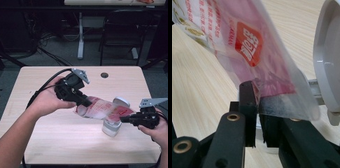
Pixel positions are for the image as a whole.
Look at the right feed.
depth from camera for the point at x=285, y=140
Somewhere near 73 millimeters.
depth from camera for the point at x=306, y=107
Somewhere near 76 millimeters.
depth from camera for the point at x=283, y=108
Somewhere near 79 millimeters.
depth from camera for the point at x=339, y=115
Somewhere near 118 millimeters.
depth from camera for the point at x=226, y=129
Somewhere near 62 millimeters.
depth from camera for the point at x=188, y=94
Somewhere near 323 millimeters.
